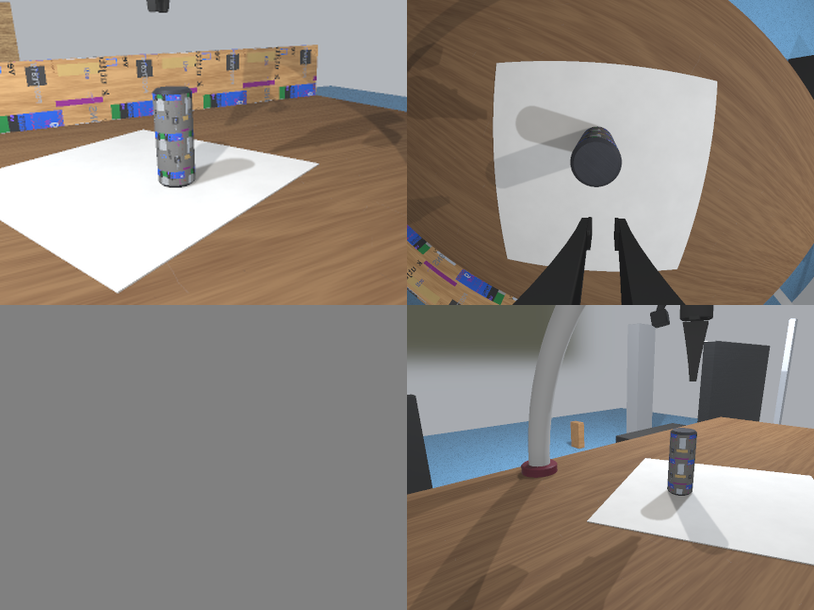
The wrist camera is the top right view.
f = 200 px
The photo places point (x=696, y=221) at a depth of 0.38 m.
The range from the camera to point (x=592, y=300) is 0.42 m.
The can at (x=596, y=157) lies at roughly 0.20 m from the camera.
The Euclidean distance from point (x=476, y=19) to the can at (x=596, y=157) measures 0.36 m.
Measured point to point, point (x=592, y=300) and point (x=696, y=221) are 0.32 m apart.
